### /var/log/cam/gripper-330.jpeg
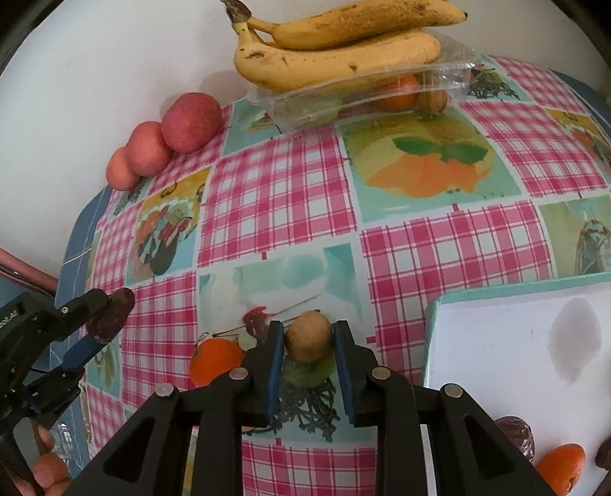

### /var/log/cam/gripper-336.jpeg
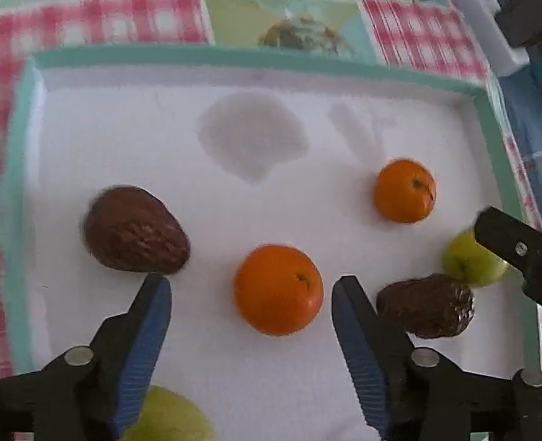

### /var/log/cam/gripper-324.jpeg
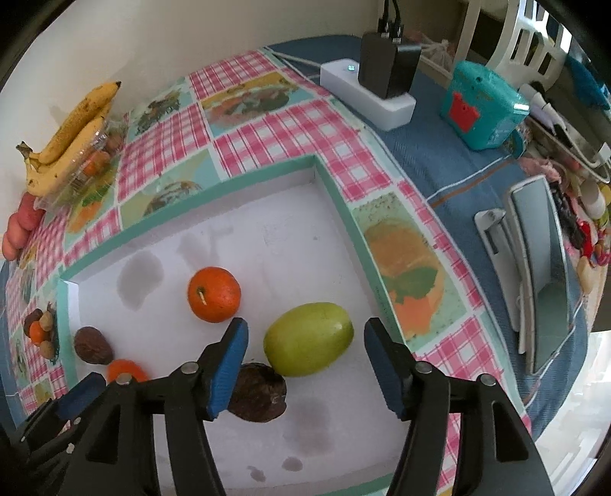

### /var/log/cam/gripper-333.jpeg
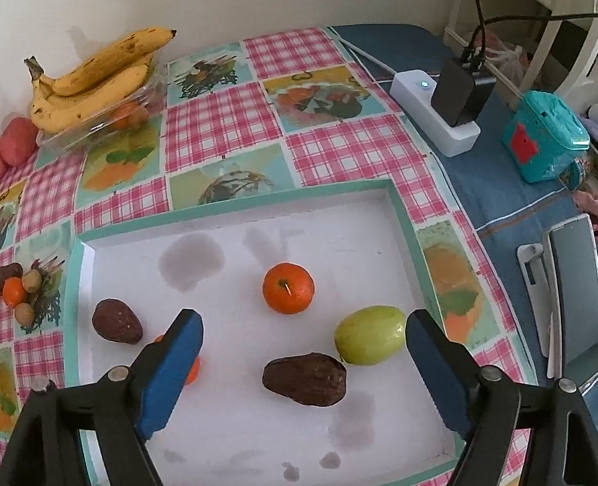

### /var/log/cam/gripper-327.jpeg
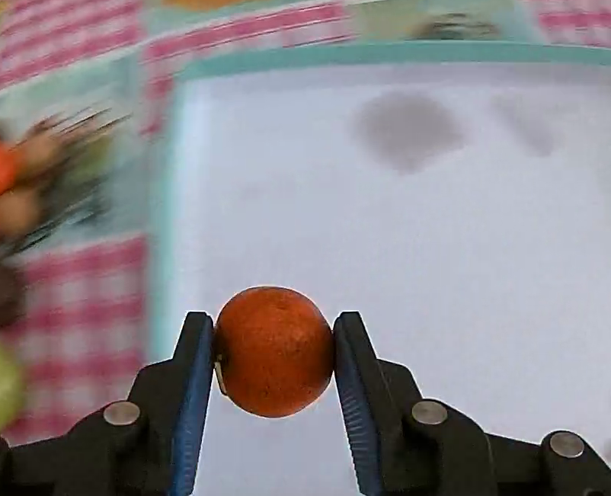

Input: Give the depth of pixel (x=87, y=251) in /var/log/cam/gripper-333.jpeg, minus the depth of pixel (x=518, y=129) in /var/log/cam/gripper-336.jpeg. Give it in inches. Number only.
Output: -2.4
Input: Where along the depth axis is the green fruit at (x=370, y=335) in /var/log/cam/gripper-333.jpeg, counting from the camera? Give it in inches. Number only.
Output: 7.0
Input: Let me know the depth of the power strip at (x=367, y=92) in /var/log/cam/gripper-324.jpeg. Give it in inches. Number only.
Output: 7.3
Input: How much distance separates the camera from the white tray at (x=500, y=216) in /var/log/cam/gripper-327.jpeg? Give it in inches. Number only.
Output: 8.5
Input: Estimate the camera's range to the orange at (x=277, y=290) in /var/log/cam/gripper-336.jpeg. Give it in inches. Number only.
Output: 6.0
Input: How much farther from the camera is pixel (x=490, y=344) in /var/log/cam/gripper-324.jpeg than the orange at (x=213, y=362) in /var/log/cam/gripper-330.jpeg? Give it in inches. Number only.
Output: 0.8
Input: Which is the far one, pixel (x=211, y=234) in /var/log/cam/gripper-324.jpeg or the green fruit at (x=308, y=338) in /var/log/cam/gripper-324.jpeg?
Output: pixel (x=211, y=234) in /var/log/cam/gripper-324.jpeg
